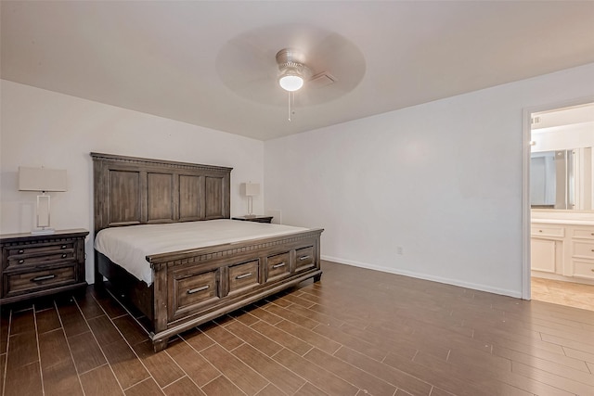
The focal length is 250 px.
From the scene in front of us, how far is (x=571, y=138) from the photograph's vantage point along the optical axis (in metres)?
3.89

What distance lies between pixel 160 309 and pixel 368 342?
1704 millimetres

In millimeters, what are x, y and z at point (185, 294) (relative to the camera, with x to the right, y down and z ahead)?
(-961, 829, 2146)

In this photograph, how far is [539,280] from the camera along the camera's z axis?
12.0 feet

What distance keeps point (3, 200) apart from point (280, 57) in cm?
356

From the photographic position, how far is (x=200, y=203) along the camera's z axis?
457cm

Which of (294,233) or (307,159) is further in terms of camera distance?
(307,159)

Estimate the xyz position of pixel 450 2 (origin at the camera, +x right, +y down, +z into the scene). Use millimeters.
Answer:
(1058, -1349, 1722)

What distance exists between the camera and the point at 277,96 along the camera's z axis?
3303 mm

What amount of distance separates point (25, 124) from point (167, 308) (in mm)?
3001

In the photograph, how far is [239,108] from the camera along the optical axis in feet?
12.4

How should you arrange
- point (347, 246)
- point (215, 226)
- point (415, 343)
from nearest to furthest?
point (415, 343), point (215, 226), point (347, 246)

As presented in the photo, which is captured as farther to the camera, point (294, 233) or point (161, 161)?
point (161, 161)

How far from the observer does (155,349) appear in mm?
1919

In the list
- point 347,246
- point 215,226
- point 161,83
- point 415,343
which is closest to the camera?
point 415,343

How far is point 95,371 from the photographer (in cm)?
171

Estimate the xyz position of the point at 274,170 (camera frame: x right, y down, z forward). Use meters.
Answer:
(-0.52, -0.64, 5.71)

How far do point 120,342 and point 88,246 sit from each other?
6.66ft

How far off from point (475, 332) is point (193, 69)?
368cm

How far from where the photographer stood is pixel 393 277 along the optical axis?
369 cm

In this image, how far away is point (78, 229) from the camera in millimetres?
3193

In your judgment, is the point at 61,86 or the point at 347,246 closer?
the point at 61,86

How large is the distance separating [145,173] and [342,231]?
340 centimetres
